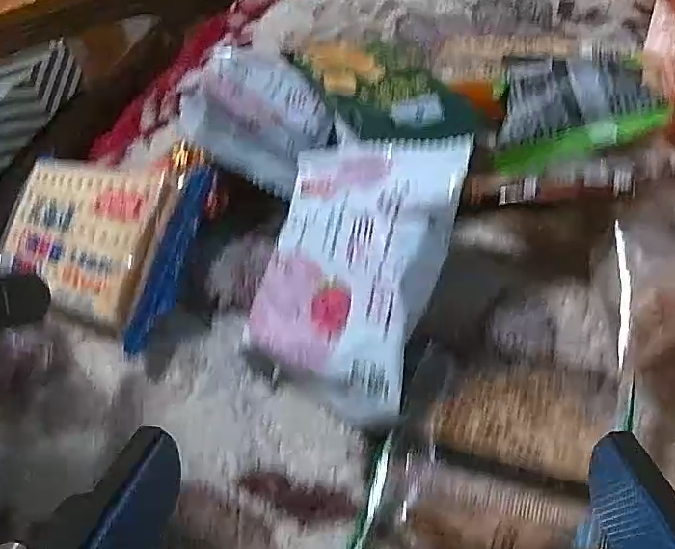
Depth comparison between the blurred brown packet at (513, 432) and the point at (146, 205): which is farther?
point at (146, 205)

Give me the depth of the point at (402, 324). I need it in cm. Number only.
14.9

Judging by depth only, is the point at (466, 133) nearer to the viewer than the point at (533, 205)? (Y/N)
N

